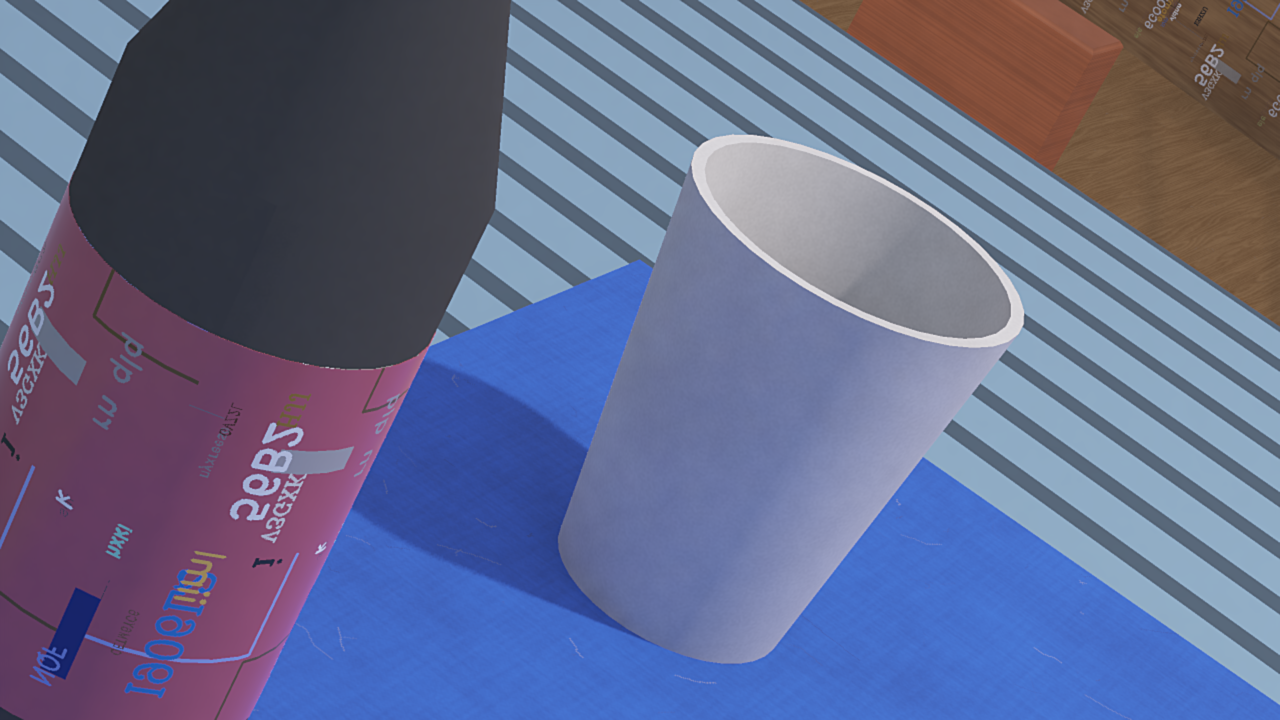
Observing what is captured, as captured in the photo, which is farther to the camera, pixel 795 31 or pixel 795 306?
pixel 795 31

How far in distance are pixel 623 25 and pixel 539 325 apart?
22.8 centimetres

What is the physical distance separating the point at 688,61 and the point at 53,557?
1.729 feet

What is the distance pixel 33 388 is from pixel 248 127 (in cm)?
5.8

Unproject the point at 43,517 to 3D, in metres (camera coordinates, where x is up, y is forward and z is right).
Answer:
(-0.024, 0.466, -0.090)

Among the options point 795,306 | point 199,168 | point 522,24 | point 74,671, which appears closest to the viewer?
point 199,168

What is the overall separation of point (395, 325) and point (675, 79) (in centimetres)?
50.3

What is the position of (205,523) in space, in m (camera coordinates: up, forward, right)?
(-0.024, 0.463, -0.065)

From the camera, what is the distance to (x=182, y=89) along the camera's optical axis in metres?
0.442

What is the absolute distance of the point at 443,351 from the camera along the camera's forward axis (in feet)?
2.401

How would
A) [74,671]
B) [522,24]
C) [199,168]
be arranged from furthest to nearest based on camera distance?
[522,24]
[74,671]
[199,168]

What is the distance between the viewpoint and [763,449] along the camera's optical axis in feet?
2.074

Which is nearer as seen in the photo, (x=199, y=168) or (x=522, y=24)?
(x=199, y=168)

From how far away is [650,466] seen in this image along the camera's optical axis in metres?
0.646

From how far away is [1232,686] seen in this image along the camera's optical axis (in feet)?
2.513

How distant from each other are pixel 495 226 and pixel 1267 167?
3.090 metres

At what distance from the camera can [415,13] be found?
0.437m

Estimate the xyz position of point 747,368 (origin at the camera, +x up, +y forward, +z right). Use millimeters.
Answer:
(-2, 625, 22)

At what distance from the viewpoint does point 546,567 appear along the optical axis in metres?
0.669

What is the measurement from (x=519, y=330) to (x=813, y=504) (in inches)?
5.50

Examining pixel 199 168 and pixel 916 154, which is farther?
pixel 916 154

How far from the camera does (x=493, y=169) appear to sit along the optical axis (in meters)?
0.461

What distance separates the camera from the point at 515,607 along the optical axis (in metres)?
0.650
